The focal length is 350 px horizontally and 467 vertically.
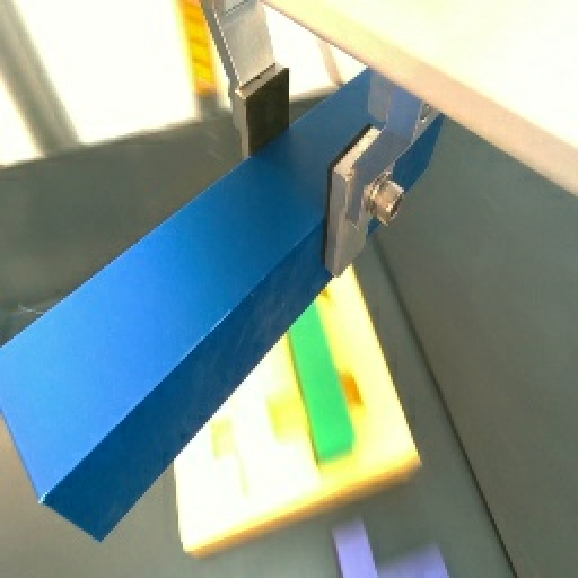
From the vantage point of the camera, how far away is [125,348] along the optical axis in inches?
3.58

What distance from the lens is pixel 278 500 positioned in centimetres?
32.6

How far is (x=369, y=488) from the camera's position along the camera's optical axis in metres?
0.371

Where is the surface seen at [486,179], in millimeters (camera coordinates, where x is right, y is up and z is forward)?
(240, 96, 411)

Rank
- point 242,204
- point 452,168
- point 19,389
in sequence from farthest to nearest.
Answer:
1. point 452,168
2. point 242,204
3. point 19,389

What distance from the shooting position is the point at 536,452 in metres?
0.336

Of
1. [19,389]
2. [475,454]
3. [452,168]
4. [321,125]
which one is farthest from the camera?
[452,168]

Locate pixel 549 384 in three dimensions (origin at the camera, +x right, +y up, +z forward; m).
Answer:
(0.258, -0.070, 0.337)

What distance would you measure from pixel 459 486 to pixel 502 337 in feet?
0.423

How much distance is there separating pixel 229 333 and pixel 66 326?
0.043m

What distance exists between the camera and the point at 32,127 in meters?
0.436

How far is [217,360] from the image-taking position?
10.1 cm

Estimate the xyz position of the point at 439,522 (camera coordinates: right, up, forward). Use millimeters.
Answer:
(163, -183, 363)

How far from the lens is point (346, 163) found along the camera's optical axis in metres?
0.104

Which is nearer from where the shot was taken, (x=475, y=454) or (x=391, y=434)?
(x=391, y=434)

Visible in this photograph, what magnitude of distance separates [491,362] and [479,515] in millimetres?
121

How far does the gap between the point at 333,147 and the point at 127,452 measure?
0.351 ft

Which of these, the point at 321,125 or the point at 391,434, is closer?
the point at 321,125

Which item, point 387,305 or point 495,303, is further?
point 387,305

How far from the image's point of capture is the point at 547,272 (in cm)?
35.3

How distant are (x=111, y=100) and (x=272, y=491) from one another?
441 millimetres

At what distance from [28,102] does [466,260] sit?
21.66 inches

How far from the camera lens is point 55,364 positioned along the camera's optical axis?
0.088m
